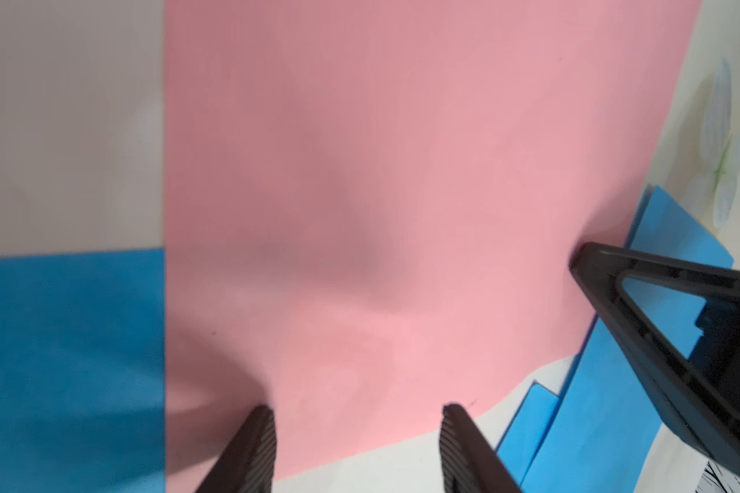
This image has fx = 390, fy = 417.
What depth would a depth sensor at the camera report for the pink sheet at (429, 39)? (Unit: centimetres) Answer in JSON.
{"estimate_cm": 8.7}
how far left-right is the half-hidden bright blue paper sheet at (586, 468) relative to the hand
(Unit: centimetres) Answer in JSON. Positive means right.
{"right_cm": 13.0}
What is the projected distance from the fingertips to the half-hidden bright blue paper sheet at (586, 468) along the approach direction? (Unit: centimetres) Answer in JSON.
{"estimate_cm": 7.4}
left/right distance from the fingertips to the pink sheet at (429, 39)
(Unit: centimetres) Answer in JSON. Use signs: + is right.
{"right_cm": 1.5}
